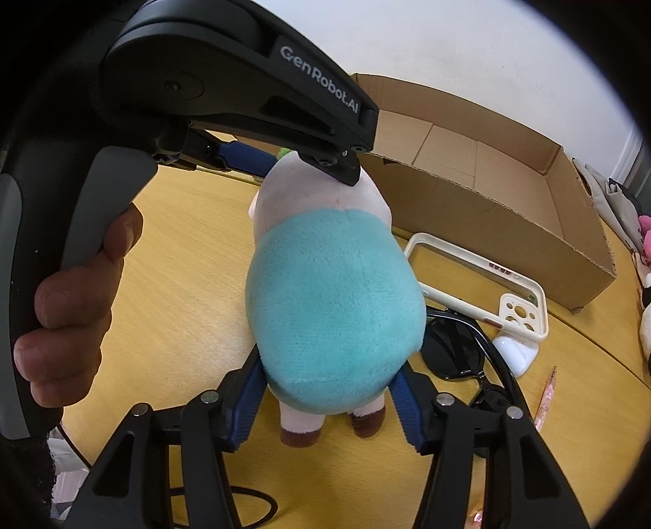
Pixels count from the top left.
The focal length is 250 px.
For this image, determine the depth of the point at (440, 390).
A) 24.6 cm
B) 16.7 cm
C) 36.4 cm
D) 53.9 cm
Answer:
B
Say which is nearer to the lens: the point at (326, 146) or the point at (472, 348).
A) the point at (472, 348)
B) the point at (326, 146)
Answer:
B
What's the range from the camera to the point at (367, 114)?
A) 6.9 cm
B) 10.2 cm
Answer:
A
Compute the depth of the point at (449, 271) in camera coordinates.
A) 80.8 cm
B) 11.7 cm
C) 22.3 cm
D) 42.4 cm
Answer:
C
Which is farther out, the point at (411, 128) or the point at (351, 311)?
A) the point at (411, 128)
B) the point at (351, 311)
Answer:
A
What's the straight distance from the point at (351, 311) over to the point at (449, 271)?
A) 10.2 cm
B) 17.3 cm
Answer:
B
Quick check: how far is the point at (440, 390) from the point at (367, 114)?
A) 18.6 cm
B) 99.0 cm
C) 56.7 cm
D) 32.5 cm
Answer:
A
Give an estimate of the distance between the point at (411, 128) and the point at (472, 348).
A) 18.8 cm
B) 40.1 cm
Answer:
B
